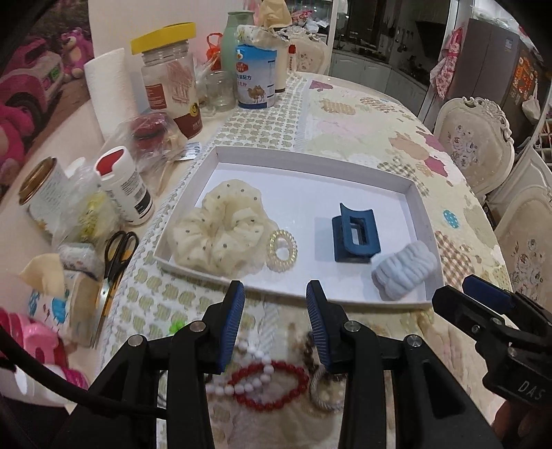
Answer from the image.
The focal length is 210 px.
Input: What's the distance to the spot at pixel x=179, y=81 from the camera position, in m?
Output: 0.288 m
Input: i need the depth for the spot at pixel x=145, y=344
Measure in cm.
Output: 6.3 cm
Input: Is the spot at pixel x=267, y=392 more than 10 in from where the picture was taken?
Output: no
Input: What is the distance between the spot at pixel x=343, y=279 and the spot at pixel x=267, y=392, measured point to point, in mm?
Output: 146 mm
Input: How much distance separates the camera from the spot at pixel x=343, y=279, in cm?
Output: 22.8 cm
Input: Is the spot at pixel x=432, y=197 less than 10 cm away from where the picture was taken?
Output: no
